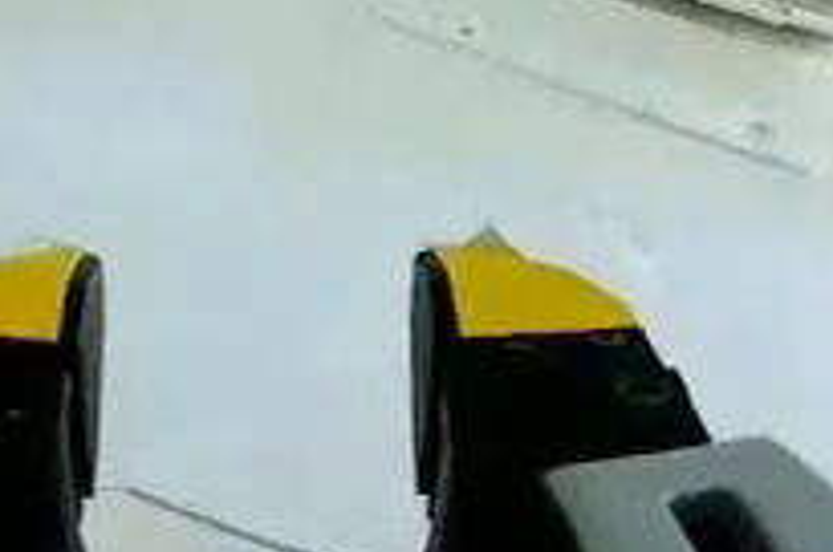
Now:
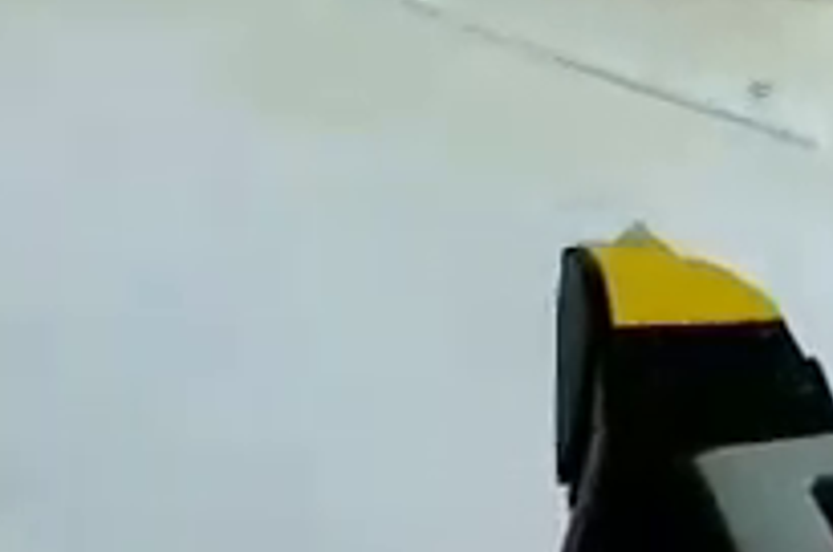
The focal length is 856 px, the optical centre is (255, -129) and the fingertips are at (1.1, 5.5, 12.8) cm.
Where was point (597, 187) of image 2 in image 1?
[620, 212]
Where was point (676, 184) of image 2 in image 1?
[688, 213]
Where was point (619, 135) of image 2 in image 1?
[639, 168]
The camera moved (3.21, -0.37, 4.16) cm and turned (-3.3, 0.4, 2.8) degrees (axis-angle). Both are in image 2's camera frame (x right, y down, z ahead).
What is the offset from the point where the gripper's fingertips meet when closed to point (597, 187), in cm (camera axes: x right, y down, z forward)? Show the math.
In image 1: (620, 212)
Lens distortion: too large to triangulate
Depth ≈ 29.5 cm
Right of the camera ≈ 13.2 cm
Down from the camera ≈ 12.2 cm
Offset = (right, down, depth) − fingertips = (13.2, 12.2, 29.5) − (1.1, 5.5, 12.8) = (12.1, 6.7, 16.7) cm
Would the fingertips close on that exact spot? no
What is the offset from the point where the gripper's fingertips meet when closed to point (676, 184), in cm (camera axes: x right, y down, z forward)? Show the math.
In image 1: (688, 213)
Lens distortion: too large to triangulate
Depth ≈ 29.5 cm
Right of the camera ≈ 16.8 cm
Down from the camera ≈ 12.5 cm
Offset = (right, down, depth) − fingertips = (16.8, 12.5, 29.5) − (1.1, 5.5, 12.8) = (15.7, 7.0, 16.7) cm
Would the fingertips close on that exact spot? no
